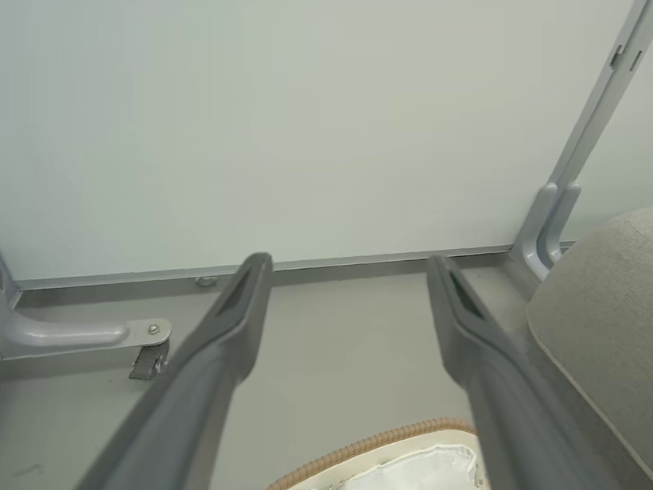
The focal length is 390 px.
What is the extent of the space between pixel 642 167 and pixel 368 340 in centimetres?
71.5

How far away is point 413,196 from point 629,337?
381 millimetres

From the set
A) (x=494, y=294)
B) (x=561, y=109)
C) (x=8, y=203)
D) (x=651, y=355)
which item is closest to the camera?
(x=651, y=355)

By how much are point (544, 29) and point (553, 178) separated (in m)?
0.31

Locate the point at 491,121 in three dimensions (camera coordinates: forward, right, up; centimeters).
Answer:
(64.0, 27.8, 20.9)

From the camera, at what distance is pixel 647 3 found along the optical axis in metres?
0.59

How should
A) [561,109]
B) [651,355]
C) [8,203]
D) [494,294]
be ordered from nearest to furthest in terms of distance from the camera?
[651,355] → [8,203] → [561,109] → [494,294]

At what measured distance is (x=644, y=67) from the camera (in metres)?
0.65

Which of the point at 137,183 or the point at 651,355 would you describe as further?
the point at 137,183

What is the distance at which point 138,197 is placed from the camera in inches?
22.23

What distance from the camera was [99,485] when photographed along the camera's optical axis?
5.5 centimetres

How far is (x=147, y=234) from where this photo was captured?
1.988ft

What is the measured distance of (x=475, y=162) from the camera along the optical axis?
0.69 m

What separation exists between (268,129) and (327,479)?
44.0 centimetres

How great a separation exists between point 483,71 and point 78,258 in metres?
0.68

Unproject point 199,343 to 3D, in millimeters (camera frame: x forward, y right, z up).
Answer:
(81, -26, -20)

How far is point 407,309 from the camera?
0.77m

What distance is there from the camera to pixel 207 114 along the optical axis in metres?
0.52

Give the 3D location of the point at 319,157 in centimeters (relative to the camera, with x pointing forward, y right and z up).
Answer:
(60.0, -0.9, 13.6)

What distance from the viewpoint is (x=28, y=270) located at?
590 millimetres

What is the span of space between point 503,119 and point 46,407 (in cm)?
82.3

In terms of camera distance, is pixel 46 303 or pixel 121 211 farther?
pixel 46 303
